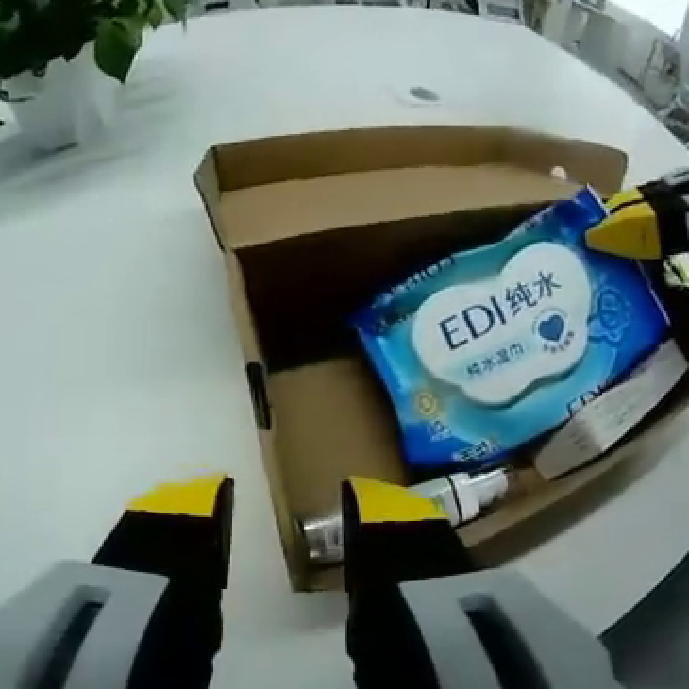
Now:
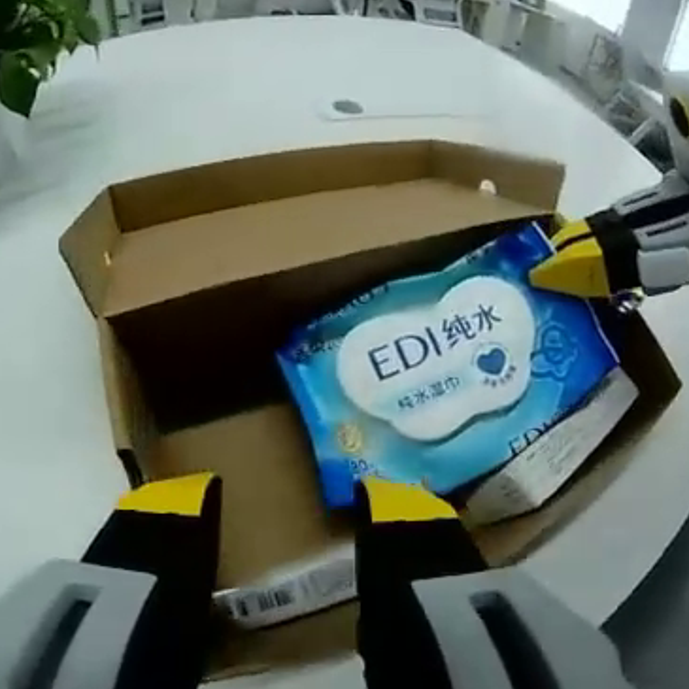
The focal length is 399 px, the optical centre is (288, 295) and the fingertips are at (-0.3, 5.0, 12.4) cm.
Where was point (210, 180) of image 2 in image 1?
[305, 147]
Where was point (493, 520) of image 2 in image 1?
[554, 475]
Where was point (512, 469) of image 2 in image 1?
[577, 422]
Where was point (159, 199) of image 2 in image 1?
[257, 162]
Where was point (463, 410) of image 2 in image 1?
[526, 375]
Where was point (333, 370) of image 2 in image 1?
[408, 341]
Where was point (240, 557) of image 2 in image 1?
[331, 492]
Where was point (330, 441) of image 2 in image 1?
[409, 406]
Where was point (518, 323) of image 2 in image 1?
[575, 288]
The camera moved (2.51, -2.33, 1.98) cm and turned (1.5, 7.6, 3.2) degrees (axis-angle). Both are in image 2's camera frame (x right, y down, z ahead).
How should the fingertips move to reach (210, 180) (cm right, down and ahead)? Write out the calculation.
Same point in image 1: (305, 147)
Lens distortion: too large to triangulate
Depth ≈ 29.8 cm
Right of the camera ≈ -6.1 cm
Down from the camera ≈ -9.0 cm
Offset = (right, down, depth) - fingertips = (-6.1, -9.0, 29.8) - (-0.3, 5.0, 12.4) = (-5.8, -14.0, 17.4) cm
Would closing now pinch that exact spot? no
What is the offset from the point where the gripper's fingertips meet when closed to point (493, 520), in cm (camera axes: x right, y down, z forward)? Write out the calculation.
Same point in image 1: (554, 475)
Lens distortion: too large to triangulate
Depth ≈ 16.6 cm
Right of the camera ≈ 10.9 cm
Down from the camera ≈ 11.9 cm
Offset = (right, down, depth) - fingertips = (10.9, 11.9, 16.6) - (-0.3, 5.0, 12.4) = (11.2, 6.9, 4.2) cm
Would closing now pinch that exact spot? no
